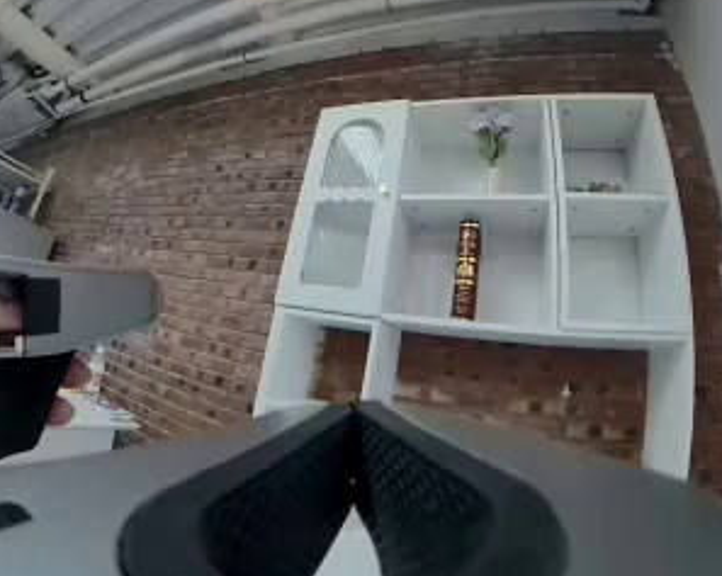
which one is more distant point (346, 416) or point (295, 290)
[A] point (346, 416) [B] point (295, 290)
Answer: [B]
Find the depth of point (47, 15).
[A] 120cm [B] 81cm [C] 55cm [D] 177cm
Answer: [D]
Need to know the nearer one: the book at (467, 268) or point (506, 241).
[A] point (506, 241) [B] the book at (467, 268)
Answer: [B]
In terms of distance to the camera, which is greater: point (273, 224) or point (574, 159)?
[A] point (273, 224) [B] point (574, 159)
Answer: [A]
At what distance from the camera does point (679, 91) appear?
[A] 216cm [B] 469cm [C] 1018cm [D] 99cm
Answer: [D]
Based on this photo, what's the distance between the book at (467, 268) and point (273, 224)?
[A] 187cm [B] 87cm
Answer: [B]
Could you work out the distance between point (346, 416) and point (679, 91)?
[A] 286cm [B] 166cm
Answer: [B]
